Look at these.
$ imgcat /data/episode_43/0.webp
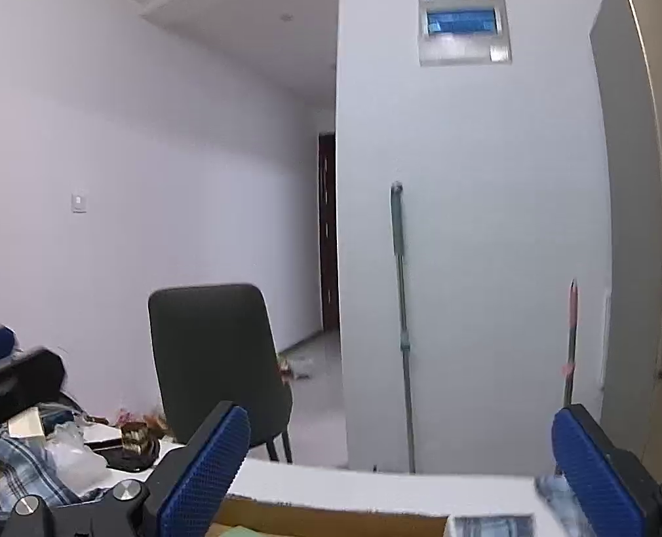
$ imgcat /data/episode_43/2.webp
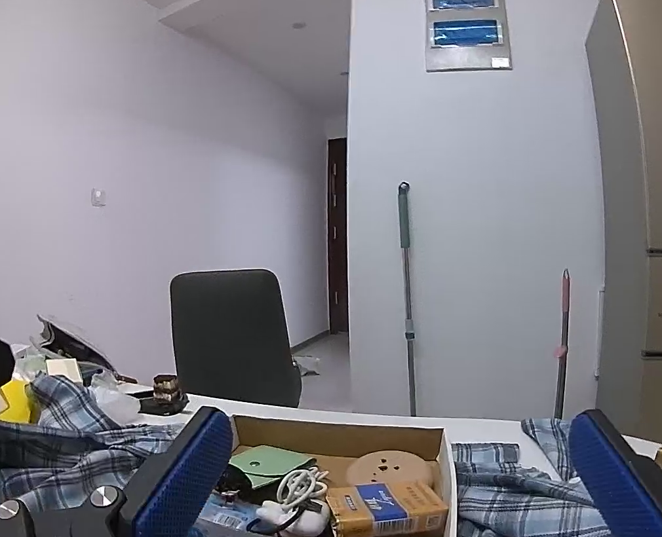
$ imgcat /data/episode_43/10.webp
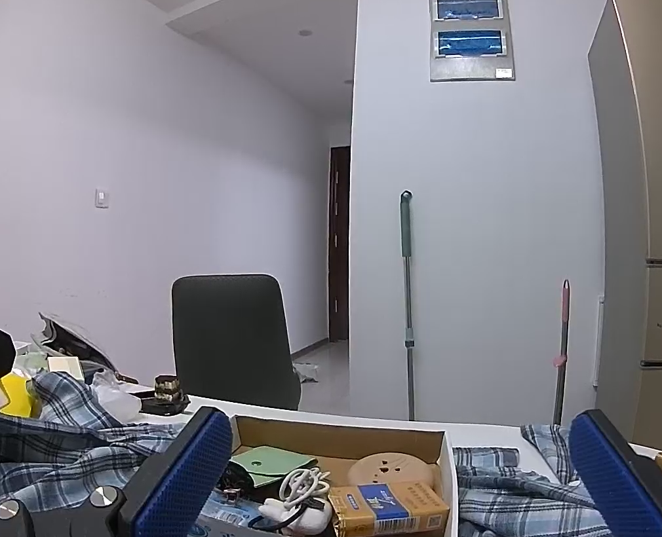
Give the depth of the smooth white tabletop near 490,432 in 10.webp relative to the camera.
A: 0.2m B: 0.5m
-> B
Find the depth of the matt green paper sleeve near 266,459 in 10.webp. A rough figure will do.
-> 0.4m
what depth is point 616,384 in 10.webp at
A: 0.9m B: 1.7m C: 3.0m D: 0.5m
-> A
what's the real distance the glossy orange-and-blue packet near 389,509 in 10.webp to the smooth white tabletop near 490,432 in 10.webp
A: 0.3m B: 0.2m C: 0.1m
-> A
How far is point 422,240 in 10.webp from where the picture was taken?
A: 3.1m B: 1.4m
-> B
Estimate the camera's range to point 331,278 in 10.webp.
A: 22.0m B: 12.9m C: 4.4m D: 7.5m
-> C
